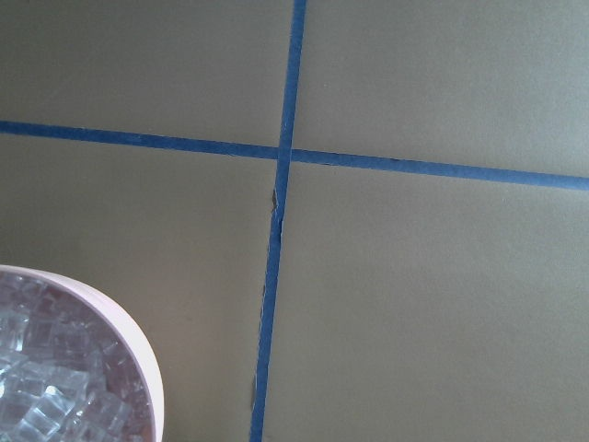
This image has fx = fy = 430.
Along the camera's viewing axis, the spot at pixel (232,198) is 34.3 centimeters out.
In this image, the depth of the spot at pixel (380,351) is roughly 34.3 centimeters.
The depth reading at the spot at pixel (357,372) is 34.3 centimeters.
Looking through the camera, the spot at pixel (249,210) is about 34.3 centimeters away.
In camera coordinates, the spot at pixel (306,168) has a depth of 34.3 centimeters.
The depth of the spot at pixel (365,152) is 34.3 centimeters.
